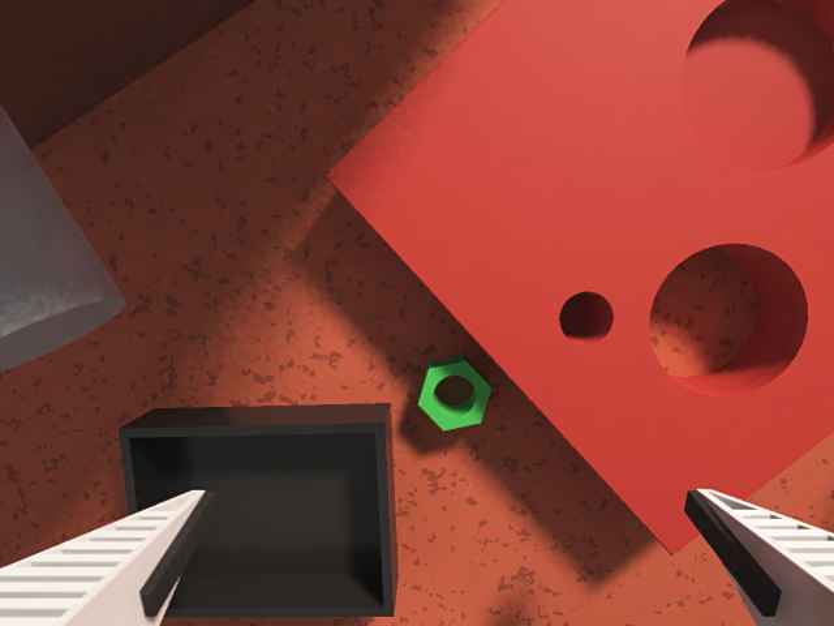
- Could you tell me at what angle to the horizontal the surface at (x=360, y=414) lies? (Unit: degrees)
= 90
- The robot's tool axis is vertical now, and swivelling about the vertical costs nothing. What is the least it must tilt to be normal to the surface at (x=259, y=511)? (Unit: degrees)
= 0
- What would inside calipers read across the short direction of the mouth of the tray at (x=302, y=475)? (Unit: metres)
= 0.054
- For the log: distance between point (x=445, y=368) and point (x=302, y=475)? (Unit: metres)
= 0.059
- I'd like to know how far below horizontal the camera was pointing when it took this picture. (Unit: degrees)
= 82
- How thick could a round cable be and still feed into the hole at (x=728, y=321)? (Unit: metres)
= 0.040
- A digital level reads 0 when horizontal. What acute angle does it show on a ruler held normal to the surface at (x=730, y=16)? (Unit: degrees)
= 90
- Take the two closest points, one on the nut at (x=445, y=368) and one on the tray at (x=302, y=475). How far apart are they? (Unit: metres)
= 0.010
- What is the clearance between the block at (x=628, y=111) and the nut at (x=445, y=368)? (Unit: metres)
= 0.006
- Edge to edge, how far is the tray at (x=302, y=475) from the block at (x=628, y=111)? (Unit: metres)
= 0.034
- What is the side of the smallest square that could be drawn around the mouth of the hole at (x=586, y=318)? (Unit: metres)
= 0.014
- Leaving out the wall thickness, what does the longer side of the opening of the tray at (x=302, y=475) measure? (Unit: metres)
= 0.072
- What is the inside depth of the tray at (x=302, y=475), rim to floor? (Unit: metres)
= 0.015
